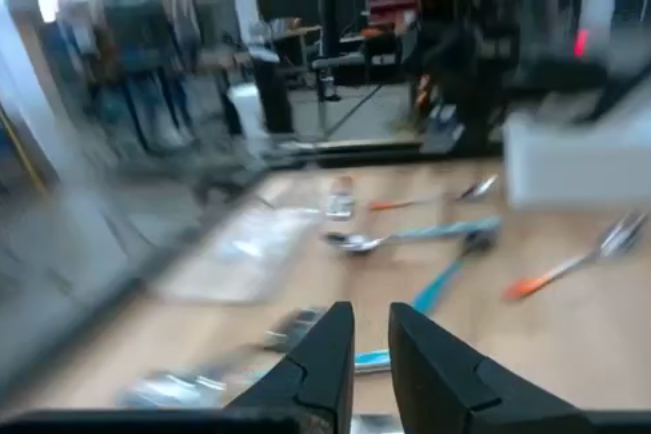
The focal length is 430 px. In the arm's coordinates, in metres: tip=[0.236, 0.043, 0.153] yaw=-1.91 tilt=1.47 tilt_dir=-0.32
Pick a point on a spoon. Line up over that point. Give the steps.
Spoon: at (616, 241)
Spot straight below the gripper: below the image
Error right in the image: about 0.239 m
Error up in the image: about 0.285 m
Image right, in the arm's axes = (cos(yaw), sin(yaw)) = (cos(-1.91), sin(-1.91)) = (-0.333, -0.943)
Image up, in the arm's axes = (-sin(yaw), cos(yaw)) = (0.943, -0.333)
Move = error right * image right + error up * image up = 0.239 * (-0.333, -0.943) + 0.285 * (0.943, -0.333) = (0.189, -0.320) m
Target = tip + move = (0.236, 0.043) + (0.189, -0.320) = (0.425, -0.277) m
Distance to move = sqrt(0.189^2 + (-0.320)^2) = 0.372 m
Already lined up (within 0.02 m)? 0.372 >= 0.02, so no
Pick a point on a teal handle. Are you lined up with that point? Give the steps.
Teal handle: at (486, 225)
Spot straight below the gripper: below the image
Error right in the image: about 0.136 m
Error up in the image: about 0.358 m
Image right, in the arm's axes = (cos(yaw), sin(yaw)) = (cos(-1.91), sin(-1.91)) = (-0.333, -0.943)
Image up, in the arm's axes = (-sin(yaw), cos(yaw)) = (0.943, -0.333)
Move = error right * image right + error up * image up = 0.136 * (-0.333, -0.943) + 0.358 * (0.943, -0.333) = (0.292, -0.247) m
Target = tip + move = (0.236, 0.043) + (0.292, -0.247) = (0.528, -0.204) m
Distance to move = sqrt(0.292^2 + (-0.247)^2) = 0.382 m
Lined up (within 0.02 m)? 0.382 >= 0.02, so no
